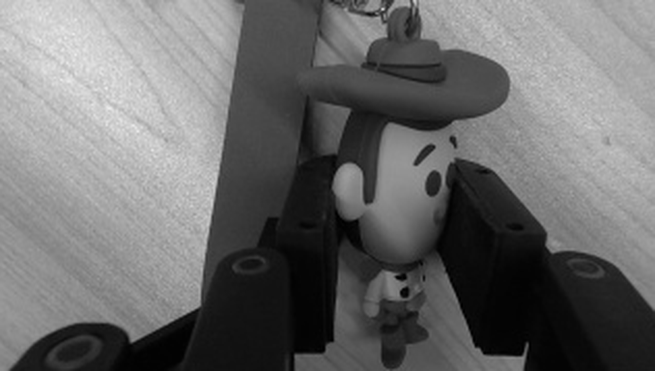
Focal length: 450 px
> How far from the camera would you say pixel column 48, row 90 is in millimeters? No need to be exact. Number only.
107
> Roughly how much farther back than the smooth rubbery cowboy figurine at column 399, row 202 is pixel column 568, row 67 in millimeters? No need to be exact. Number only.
21
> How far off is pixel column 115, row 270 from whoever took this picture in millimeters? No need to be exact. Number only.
113
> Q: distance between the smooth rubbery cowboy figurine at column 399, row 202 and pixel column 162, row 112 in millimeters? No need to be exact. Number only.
60
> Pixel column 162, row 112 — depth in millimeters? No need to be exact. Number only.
107
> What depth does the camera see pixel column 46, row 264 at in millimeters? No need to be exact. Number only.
113
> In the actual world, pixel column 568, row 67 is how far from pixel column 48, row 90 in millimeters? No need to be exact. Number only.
122
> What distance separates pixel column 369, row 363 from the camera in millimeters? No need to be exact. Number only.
115
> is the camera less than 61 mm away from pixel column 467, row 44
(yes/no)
No
